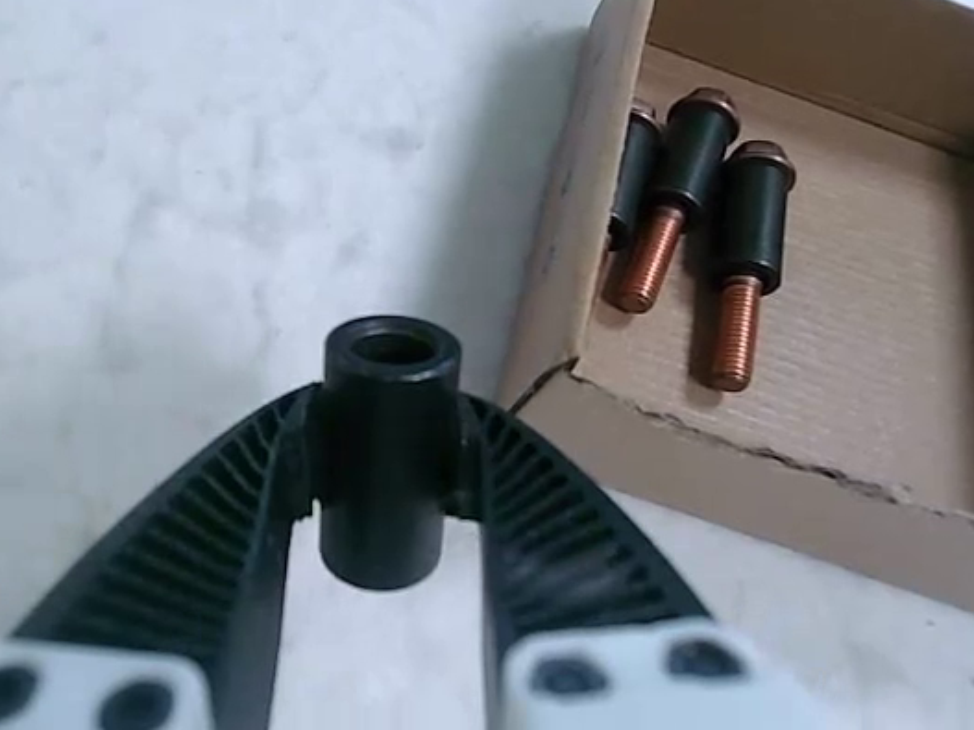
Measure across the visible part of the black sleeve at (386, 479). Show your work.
True span ≈ 4.3 cm
Endpoints: (386, 316), (386, 590)
Span in pixels = 590 − 316 = 274 px
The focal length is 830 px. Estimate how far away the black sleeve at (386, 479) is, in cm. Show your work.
Distance = focal length × true span / span in pixels = 830 × 4.3 / 274 = 13.0 cm
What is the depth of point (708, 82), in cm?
25.9
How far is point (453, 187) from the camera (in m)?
0.228
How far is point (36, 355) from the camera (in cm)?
18.5
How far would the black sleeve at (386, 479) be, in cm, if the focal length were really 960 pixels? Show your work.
Distance = focal length × true span / span in pixels = 960 × 4.3 / 274 = 15.1 cm
